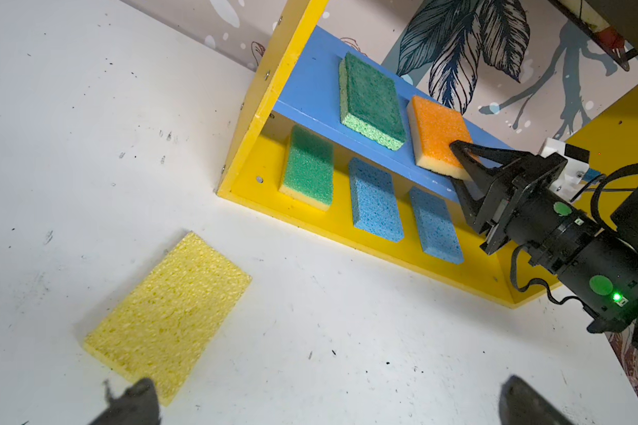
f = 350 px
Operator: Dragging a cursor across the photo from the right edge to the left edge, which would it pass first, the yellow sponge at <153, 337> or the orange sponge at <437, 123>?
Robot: the orange sponge
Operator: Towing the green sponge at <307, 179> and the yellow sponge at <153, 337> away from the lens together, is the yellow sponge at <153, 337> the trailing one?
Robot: yes
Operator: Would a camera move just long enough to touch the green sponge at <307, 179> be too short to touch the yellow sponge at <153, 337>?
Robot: no
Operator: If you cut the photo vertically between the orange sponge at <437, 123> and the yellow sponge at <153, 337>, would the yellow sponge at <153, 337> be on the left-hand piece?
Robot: yes
